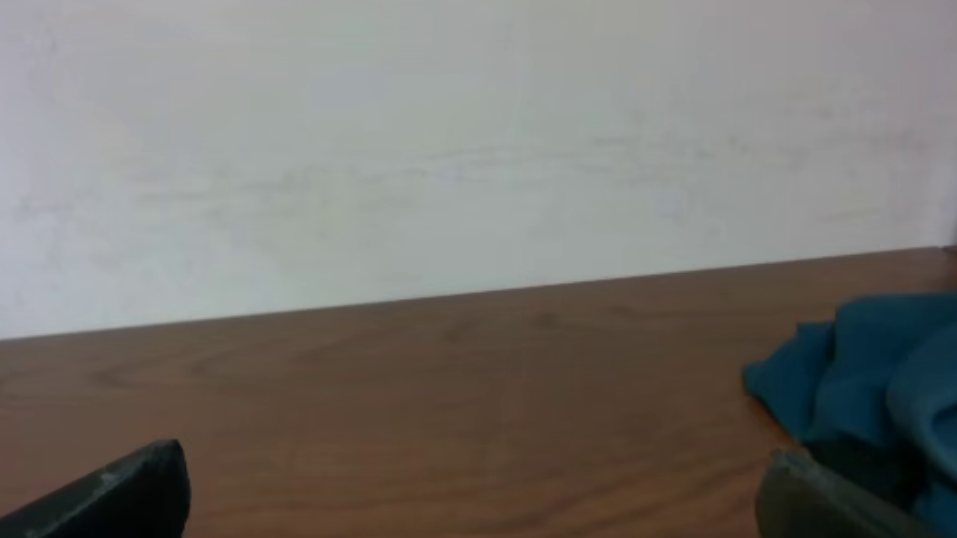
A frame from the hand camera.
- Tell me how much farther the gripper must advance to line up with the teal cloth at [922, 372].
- 0.186 m
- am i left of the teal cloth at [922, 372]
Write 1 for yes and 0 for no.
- 1
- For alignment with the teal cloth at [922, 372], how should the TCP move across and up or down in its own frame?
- right: 0.235 m; down: 0.100 m
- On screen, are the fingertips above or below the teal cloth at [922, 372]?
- below
